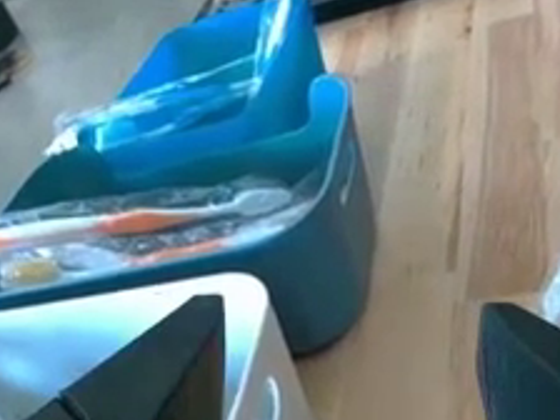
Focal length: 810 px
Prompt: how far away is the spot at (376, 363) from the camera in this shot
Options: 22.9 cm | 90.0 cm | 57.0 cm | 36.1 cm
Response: 36.1 cm

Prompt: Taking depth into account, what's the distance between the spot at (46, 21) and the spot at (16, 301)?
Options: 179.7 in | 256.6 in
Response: 179.7 in

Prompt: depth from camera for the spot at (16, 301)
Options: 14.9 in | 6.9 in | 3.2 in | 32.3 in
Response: 14.9 in

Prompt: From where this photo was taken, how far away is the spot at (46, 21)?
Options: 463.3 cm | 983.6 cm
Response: 463.3 cm

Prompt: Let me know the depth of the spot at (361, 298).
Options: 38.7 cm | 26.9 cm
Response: 38.7 cm

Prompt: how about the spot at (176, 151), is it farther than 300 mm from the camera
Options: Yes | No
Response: Yes

